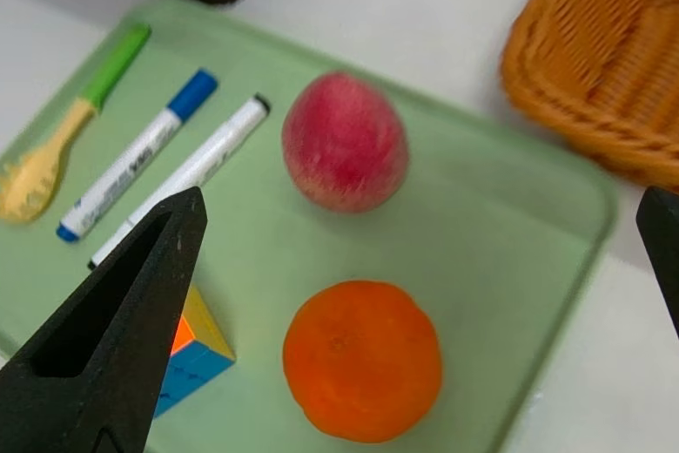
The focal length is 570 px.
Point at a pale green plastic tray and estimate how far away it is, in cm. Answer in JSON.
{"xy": [484, 237], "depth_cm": 33.3}
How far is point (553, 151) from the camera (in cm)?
34.0
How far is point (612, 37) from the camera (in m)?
0.345
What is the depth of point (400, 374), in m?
0.246
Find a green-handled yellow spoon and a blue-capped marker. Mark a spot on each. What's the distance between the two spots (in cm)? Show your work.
Green-handled yellow spoon: at (20, 192), depth ≈ 36.9 cm
Blue-capped marker: at (120, 174), depth ≈ 36.3 cm
Offset across the image ≈ 7.0 cm
Depth offset = 36.9 − 36.3 = 0.6 cm
Total distance = √(offset across the image² + depth offset²) = √(7.0² + 0.6²) = 7.0 cm
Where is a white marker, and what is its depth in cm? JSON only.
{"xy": [198, 167], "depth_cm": 35.6}
